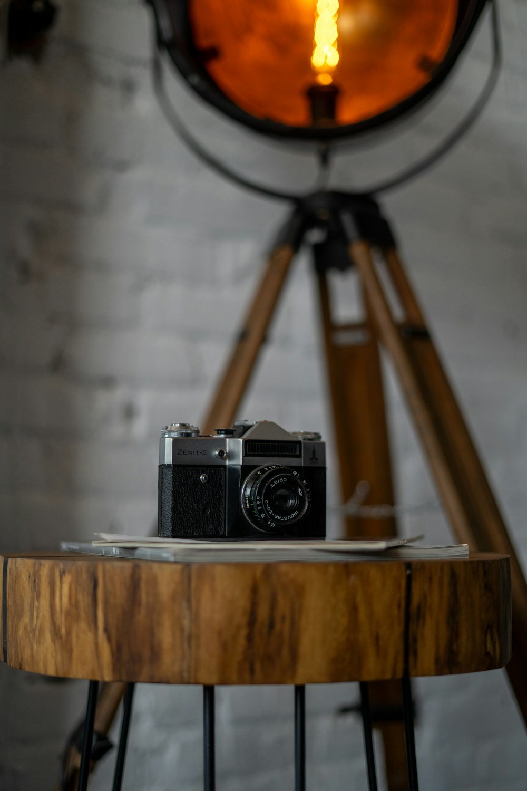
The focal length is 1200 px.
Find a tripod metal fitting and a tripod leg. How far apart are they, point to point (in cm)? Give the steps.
Tripod metal fitting: pixel (335, 226), depth ≈ 153.3 cm
Tripod leg: pixel (358, 414), depth ≈ 163.7 cm
Gap in the image plane ≈ 24.5 cm
Depth gap = 163.7 − 153.3 = 10.4 cm
Total distance = √(gap in the image plane² + depth gap²) = √(24.5² + 10.4²) = 26.6 cm
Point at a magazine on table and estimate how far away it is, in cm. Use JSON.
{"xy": [262, 549], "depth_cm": 101.0}
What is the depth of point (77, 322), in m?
1.683
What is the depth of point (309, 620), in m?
0.971
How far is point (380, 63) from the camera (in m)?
1.518
